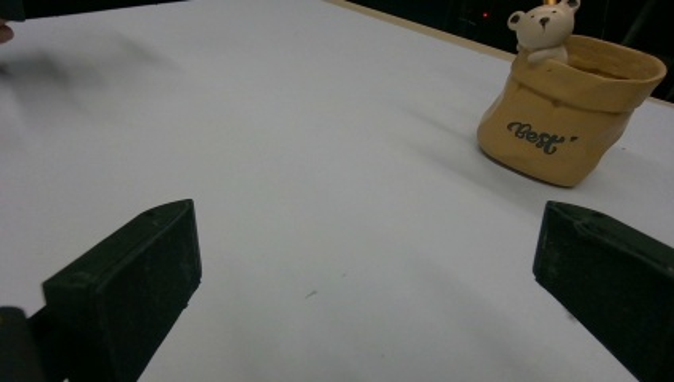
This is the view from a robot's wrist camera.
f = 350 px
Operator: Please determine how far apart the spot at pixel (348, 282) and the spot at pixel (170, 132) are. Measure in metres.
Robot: 0.184 m.
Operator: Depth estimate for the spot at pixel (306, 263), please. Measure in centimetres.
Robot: 17.5 cm.
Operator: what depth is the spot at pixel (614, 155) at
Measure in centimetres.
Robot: 26.6 cm.
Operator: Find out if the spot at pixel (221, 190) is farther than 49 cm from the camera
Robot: No.
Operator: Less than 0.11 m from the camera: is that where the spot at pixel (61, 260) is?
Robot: No.
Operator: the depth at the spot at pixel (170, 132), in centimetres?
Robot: 26.1 cm.
